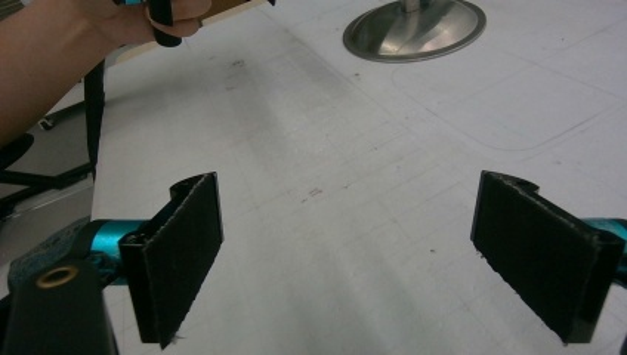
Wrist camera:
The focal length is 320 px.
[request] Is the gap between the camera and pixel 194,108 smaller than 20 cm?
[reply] no
